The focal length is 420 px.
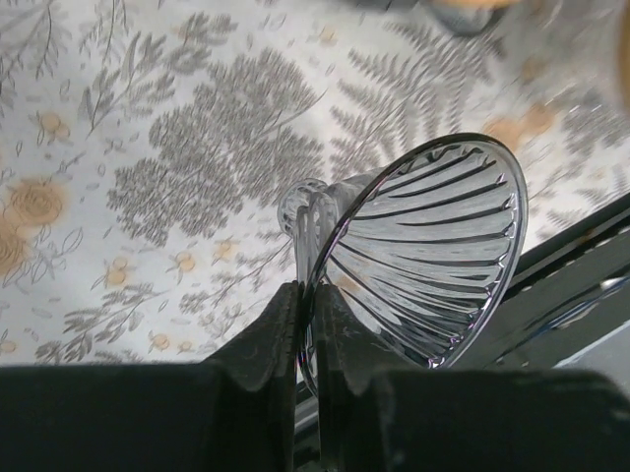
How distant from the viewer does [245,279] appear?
0.320 m

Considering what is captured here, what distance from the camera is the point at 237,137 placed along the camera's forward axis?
0.279 m

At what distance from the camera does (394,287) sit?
186 millimetres

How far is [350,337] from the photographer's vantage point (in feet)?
0.301

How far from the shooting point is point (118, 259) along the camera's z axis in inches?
11.37

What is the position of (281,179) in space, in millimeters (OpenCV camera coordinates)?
(-24, -40, 298)

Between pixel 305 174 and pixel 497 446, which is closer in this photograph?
pixel 497 446

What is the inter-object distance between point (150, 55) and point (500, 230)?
0.707 ft

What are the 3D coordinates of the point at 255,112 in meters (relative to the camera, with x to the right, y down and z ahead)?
(-0.039, -0.080, 0.276)

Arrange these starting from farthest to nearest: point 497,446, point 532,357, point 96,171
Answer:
point 532,357
point 96,171
point 497,446

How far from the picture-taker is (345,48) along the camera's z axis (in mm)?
276

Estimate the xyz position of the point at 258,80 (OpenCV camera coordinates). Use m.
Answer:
(-0.036, -0.099, 0.269)

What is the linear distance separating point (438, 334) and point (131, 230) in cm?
20.8

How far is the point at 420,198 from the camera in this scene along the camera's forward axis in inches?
6.51

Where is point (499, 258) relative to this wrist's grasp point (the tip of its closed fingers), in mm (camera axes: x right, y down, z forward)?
(79, -11, 29)

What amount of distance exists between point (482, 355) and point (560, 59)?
0.272 metres

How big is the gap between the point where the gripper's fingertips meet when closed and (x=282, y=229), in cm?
16.6

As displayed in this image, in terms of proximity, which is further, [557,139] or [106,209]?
[557,139]

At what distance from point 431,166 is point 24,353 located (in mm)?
305

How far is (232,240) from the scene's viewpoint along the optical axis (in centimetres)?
30.5

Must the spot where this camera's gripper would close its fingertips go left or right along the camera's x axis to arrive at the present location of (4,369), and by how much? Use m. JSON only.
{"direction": "left", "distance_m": 0.024}

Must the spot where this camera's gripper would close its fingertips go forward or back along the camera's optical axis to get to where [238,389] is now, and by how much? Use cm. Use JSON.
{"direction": "back", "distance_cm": 11.0}

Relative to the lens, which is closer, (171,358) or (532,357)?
(171,358)

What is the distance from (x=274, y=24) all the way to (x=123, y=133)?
114 millimetres

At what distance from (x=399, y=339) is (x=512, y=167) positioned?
86 millimetres

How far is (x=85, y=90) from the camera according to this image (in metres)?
0.247

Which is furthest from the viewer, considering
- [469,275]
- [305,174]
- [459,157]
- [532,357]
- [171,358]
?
[532,357]
